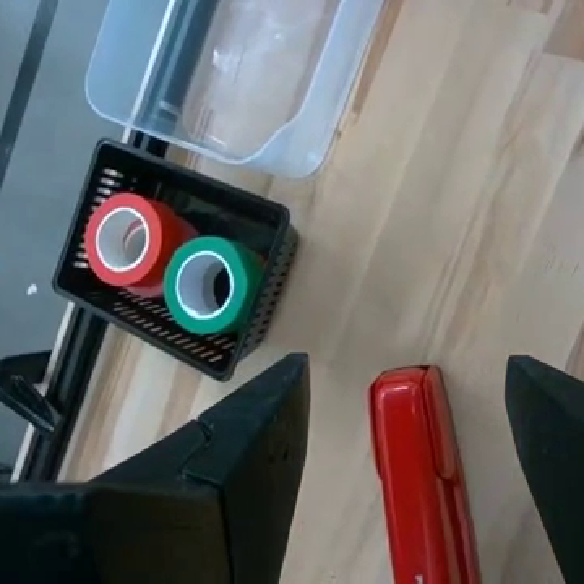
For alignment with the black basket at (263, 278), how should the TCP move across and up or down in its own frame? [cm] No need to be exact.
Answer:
Left by 7 cm; down by 4 cm.
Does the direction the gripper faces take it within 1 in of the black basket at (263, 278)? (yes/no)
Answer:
no
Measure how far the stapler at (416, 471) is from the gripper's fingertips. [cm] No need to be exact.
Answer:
Approximately 19 cm.
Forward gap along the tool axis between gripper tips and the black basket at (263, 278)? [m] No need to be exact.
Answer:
Approx. 0.21 m.
